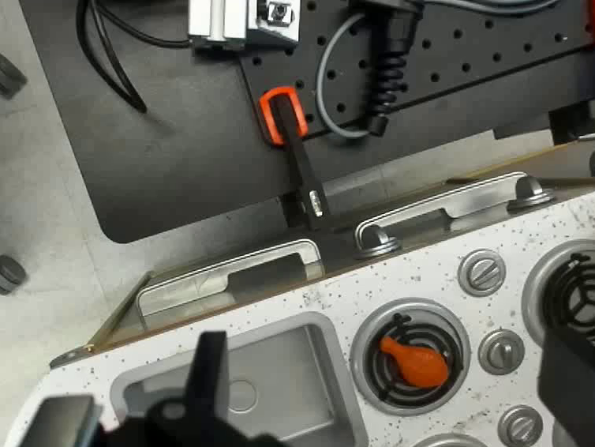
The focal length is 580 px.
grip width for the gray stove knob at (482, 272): 2.0 in
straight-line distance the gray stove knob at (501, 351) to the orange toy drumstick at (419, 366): 4.3 in
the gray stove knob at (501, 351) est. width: 2.0 in
